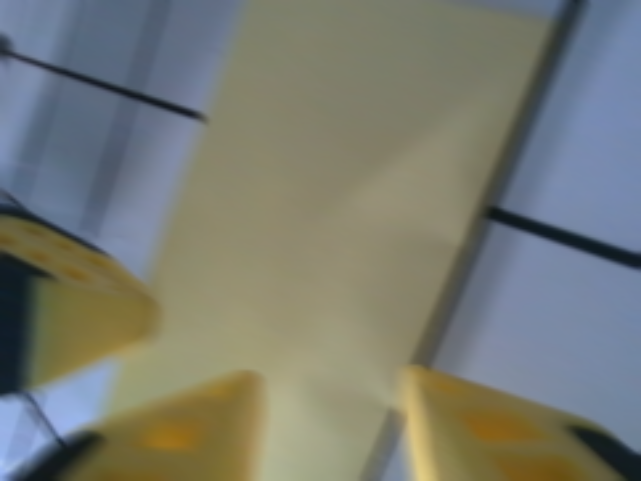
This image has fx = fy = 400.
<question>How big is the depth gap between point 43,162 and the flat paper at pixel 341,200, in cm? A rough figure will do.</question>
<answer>13</answer>
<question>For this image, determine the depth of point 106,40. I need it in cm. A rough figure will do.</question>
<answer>24</answer>
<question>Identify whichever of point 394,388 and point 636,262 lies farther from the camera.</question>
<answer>point 394,388</answer>
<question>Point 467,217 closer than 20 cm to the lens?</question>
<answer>Yes</answer>
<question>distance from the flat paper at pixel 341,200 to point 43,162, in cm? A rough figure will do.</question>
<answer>24</answer>
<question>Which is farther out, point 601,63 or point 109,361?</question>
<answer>point 109,361</answer>
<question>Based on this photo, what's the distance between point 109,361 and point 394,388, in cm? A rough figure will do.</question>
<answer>16</answer>
